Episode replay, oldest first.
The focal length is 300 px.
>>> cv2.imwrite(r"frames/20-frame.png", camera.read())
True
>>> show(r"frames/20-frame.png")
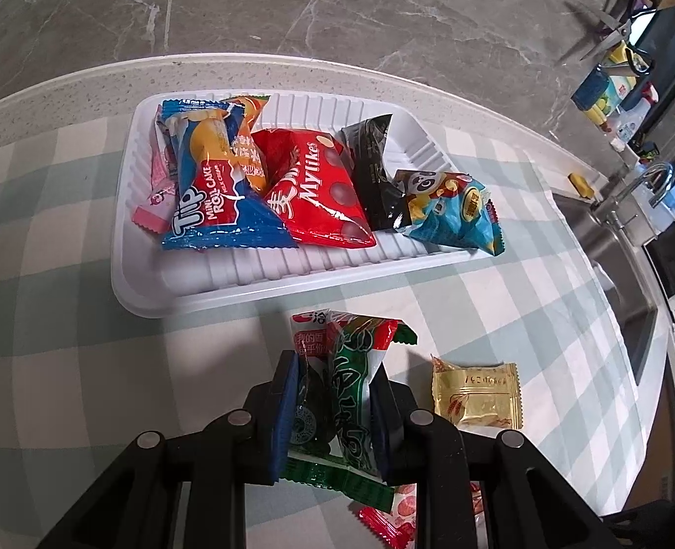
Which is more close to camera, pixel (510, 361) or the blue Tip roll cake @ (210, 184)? The blue Tip roll cake @ (210, 184)
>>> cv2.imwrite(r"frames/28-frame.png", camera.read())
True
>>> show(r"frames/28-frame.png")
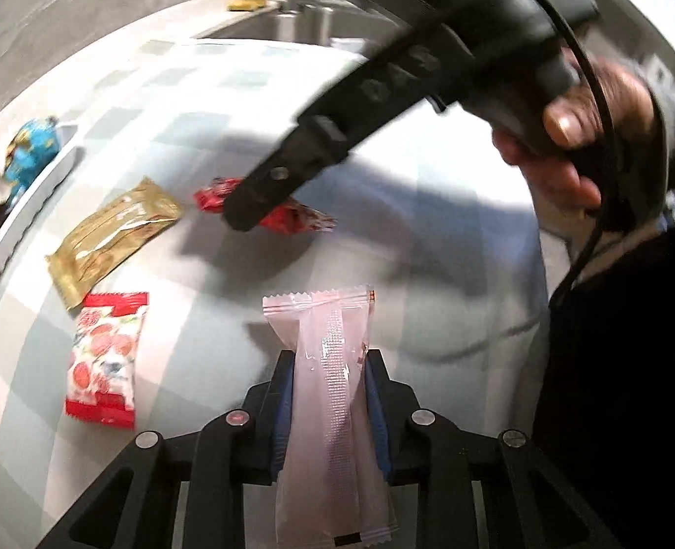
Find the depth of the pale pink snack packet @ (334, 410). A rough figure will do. 10cm
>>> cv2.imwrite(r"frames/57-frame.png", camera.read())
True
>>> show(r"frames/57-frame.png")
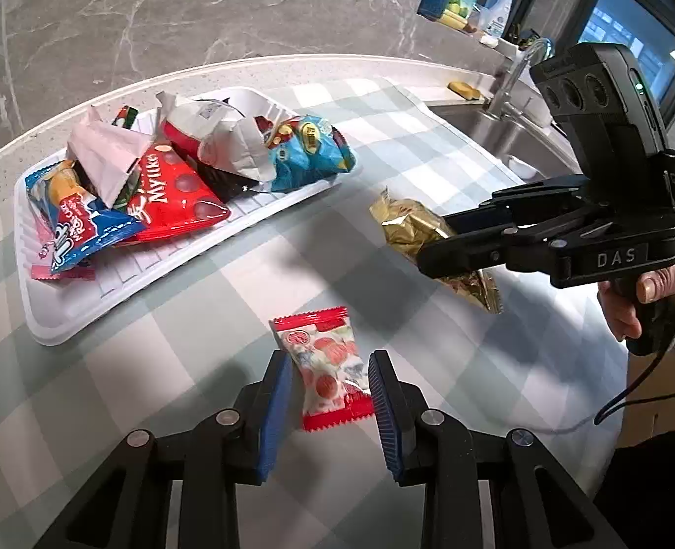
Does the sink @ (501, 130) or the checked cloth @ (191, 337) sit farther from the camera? The sink
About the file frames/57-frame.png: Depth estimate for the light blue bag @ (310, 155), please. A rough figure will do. 25cm
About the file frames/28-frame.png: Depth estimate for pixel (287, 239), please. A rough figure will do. 17cm
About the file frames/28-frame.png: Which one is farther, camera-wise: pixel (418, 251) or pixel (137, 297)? Pixel (418, 251)
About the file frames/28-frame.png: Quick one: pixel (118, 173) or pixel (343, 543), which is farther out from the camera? Pixel (118, 173)
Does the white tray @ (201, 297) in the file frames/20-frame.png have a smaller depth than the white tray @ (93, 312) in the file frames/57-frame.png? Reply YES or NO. YES
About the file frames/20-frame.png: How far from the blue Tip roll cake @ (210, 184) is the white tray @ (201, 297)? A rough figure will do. 6cm
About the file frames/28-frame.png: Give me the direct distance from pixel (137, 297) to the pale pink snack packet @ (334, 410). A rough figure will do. 12cm
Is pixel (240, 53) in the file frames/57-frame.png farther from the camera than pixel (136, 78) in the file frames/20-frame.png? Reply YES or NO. YES
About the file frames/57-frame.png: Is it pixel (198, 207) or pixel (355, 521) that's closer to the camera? Pixel (355, 521)
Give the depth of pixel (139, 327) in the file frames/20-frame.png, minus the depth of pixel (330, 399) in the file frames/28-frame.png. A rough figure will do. 4cm
